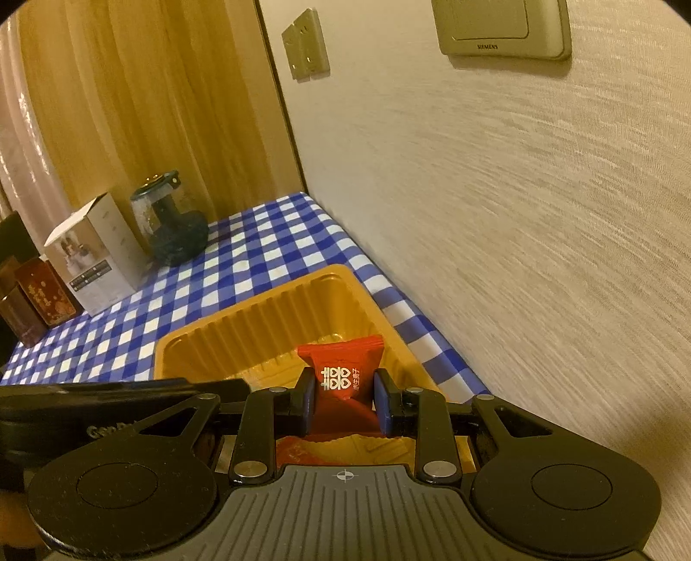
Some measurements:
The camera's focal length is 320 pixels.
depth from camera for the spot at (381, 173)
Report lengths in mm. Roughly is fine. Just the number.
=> 302
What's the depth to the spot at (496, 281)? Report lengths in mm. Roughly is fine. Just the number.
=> 197
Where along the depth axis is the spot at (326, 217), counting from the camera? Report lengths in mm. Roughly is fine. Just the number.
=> 551
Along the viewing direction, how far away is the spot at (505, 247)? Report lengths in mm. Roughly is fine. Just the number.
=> 176
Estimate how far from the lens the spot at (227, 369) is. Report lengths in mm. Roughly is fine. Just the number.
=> 322
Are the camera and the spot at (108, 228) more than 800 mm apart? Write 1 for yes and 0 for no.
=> 0
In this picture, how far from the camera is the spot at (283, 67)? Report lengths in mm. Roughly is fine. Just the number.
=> 466
